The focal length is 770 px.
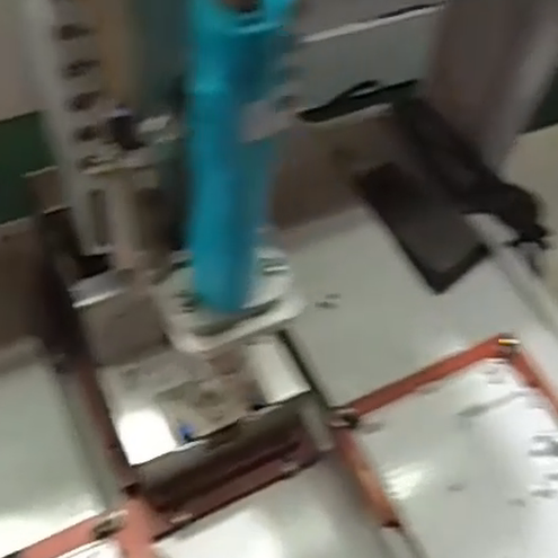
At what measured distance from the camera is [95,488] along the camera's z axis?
1.755ft

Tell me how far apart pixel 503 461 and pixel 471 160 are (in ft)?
1.012

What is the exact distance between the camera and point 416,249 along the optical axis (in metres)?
0.681

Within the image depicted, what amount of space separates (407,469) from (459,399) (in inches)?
2.65

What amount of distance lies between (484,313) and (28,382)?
37.4 cm

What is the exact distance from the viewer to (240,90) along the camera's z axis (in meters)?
0.256

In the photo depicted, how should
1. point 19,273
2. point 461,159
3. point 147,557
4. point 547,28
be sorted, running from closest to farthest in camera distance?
point 147,557
point 547,28
point 19,273
point 461,159

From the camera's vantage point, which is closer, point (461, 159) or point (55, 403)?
point (55, 403)

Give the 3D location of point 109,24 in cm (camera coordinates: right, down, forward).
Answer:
(-5.8, -8.7, 25.8)

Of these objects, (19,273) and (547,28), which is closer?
(547,28)

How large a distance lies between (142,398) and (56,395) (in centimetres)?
8.6

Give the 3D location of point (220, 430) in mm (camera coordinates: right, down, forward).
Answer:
(-39, 100, 518)

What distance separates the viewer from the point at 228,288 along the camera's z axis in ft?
1.186

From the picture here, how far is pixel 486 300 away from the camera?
674mm

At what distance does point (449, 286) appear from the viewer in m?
0.674

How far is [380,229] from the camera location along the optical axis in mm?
679

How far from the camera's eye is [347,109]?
0.774 m

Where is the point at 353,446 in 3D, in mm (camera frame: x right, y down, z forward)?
(51, 114, 531)

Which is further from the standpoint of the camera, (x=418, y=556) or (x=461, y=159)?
(x=461, y=159)

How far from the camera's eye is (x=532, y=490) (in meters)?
0.527

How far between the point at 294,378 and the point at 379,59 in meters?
0.590

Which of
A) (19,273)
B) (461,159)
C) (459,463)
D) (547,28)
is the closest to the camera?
(459,463)
